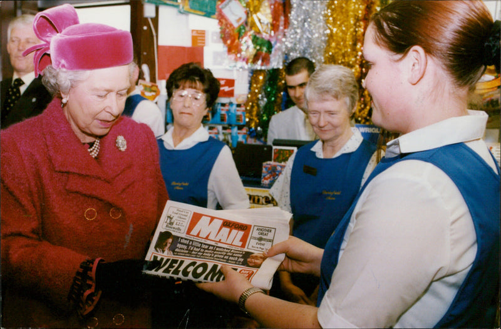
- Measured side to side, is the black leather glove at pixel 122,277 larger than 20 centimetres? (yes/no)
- no
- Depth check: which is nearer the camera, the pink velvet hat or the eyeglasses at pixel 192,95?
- the pink velvet hat
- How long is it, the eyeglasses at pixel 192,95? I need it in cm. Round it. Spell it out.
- twelve centimetres
